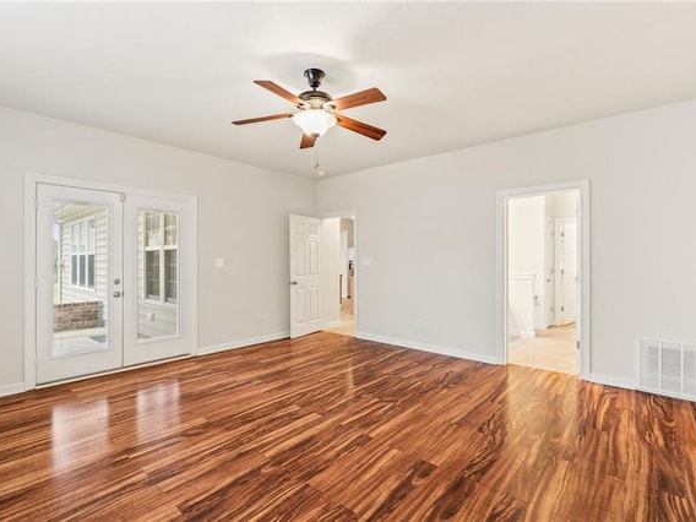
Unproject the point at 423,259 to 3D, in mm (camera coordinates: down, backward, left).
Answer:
(-25, -5180, -1101)

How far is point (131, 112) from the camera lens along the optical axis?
354cm

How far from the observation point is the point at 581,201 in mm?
3861

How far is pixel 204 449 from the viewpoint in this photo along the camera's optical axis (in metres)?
2.48

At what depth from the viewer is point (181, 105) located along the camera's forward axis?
11.1ft

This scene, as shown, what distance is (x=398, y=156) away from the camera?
5076 millimetres

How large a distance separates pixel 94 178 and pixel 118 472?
3222 millimetres

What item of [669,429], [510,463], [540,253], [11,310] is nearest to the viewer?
[510,463]

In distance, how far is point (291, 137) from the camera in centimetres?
423

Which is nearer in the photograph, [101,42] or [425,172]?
[101,42]

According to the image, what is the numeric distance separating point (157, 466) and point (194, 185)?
11.8ft

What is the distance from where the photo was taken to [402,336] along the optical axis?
17.7 ft

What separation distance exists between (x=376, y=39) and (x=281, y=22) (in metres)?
0.63

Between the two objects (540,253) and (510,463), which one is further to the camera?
(540,253)

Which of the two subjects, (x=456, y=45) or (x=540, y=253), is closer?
(x=456, y=45)

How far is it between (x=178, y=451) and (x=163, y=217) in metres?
3.13

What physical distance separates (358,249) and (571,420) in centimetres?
380

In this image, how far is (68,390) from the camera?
3.62 meters

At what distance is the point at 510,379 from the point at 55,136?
5530 mm

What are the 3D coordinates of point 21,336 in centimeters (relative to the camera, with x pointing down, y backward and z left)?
(76, -356, 327)

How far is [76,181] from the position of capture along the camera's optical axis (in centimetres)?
389

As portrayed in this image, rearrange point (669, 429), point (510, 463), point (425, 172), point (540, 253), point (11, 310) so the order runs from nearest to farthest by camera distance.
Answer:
1. point (510, 463)
2. point (669, 429)
3. point (11, 310)
4. point (425, 172)
5. point (540, 253)

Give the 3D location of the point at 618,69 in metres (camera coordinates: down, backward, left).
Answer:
(-1.48, -2.73, -2.08)
